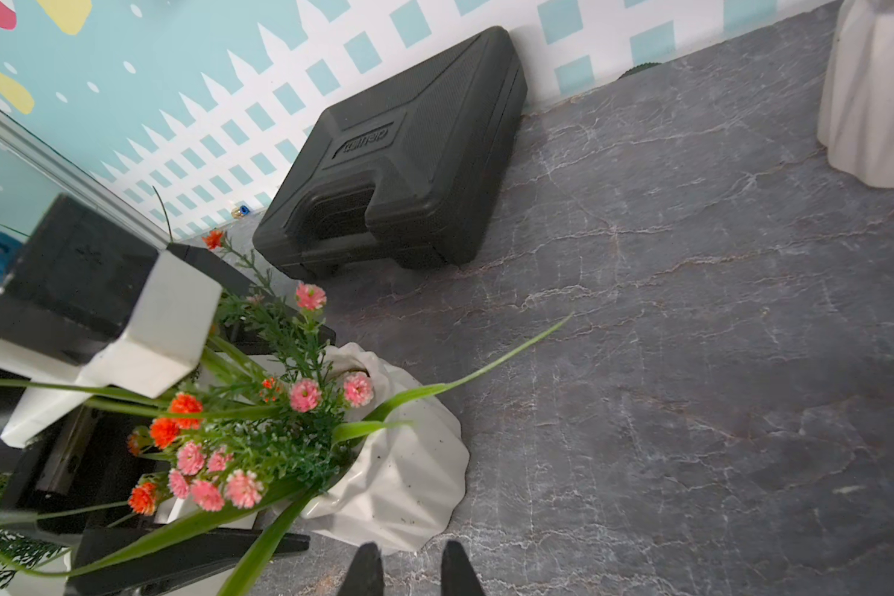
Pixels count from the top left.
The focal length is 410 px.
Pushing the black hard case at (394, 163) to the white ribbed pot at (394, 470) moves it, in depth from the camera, closer
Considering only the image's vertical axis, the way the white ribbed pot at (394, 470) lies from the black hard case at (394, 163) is down.
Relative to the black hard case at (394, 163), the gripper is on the right.
